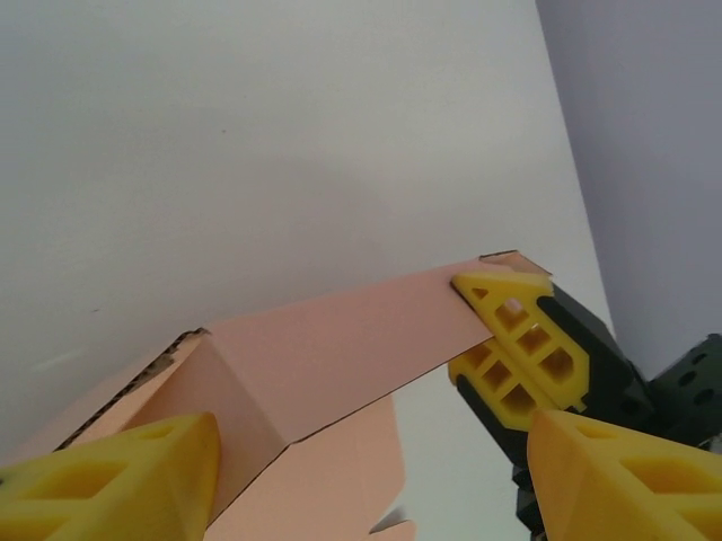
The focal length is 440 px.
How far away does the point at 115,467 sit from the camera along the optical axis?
0.07 metres

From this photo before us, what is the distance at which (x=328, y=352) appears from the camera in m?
0.12

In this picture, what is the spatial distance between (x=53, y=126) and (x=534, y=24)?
563 mm

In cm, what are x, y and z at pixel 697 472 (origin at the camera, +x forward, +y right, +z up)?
(6.7, 5.2, -3.1)

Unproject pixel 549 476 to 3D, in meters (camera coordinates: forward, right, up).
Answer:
(0.084, 0.037, -0.039)

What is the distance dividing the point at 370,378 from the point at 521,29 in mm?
552

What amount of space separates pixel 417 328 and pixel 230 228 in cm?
14.3

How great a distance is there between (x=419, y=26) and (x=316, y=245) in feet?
0.78

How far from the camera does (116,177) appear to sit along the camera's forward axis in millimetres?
211

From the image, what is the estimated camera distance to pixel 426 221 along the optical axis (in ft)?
1.22

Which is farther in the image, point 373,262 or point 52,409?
point 373,262

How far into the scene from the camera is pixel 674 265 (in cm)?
56.0

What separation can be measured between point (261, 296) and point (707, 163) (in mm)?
538

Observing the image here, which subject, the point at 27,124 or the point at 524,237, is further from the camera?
the point at 524,237

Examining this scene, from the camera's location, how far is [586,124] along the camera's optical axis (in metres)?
0.59

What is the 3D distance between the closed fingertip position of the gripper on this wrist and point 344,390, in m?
0.02

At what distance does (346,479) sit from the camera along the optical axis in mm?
285

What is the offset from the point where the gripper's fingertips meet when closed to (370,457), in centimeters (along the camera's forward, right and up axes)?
(20.9, 0.7, -9.3)

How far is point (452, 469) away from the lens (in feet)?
1.18

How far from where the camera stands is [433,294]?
0.552 feet

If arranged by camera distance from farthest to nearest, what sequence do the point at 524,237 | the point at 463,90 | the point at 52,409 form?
the point at 524,237 → the point at 463,90 → the point at 52,409

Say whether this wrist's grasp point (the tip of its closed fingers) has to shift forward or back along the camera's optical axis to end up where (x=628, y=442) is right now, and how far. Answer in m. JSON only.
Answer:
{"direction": "back", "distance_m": 0.019}

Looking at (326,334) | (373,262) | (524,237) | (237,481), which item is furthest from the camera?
(524,237)

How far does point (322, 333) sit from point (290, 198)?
0.551 feet

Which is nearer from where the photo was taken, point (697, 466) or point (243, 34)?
point (697, 466)

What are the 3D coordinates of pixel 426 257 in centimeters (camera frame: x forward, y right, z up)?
(36.5, 5.7, 1.1)

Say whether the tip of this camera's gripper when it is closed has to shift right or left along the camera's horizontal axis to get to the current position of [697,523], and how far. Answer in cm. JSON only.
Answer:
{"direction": "right", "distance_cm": 4.2}
